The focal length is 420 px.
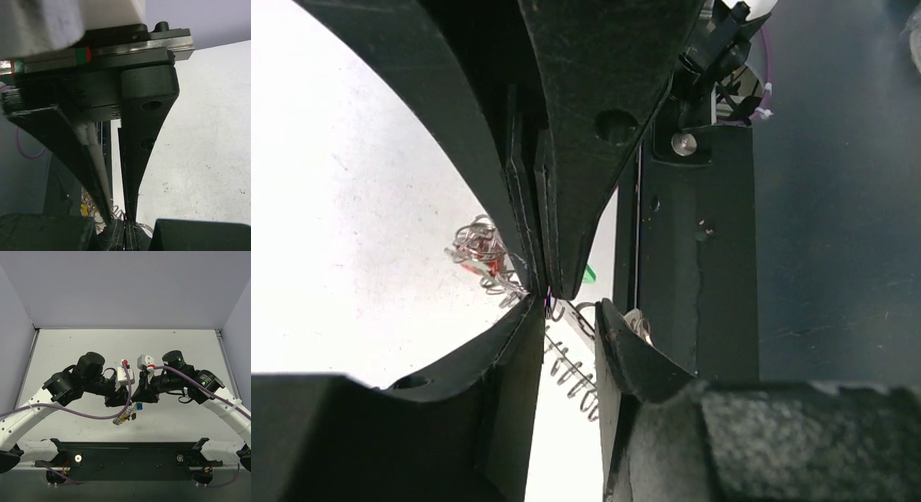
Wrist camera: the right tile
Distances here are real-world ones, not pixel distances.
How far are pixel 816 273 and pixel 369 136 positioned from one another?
520mm

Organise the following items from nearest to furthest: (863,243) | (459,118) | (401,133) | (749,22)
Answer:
(459,118)
(749,22)
(401,133)
(863,243)

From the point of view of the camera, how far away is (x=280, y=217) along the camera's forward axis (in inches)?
16.41

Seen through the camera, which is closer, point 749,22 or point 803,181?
point 749,22

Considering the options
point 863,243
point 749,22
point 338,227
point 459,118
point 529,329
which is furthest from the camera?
point 863,243

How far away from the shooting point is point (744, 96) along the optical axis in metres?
0.52

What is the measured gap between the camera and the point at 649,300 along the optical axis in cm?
44.7

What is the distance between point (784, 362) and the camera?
0.45 m

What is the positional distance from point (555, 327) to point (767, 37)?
0.46 metres

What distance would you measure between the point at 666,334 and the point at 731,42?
0.943 feet

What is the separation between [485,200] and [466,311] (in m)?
0.34

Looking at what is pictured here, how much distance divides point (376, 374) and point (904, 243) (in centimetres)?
60.6

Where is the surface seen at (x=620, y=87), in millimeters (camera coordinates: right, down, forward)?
(5, -25, 65)

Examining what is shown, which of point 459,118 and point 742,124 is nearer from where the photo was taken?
point 459,118

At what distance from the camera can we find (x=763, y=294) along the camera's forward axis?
0.46 m

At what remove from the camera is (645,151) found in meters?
0.49

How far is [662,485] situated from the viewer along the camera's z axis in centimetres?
4.5

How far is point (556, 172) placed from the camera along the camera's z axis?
0.09 m

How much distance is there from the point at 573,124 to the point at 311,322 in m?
0.43

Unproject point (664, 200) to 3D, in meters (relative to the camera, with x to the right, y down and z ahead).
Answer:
(0.089, -0.057, 0.475)

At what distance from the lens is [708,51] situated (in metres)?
0.39

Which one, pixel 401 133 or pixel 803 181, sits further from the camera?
pixel 803 181

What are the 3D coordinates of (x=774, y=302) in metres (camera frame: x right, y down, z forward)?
(0.209, 0.057, 0.464)
